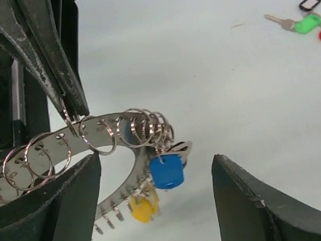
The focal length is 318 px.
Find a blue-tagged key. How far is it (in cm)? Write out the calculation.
Location: (165, 170)
Edges: (166, 154), (166, 189)
Size in pixels = 189 - 154 = 35 px
Actual size ~ 2.0 cm
Depth = focal length * actual size / size in pixels = 318 * 2.0 / 35 = 18.2 cm
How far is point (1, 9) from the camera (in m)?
0.136
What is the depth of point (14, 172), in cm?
15.5
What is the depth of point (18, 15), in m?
0.141
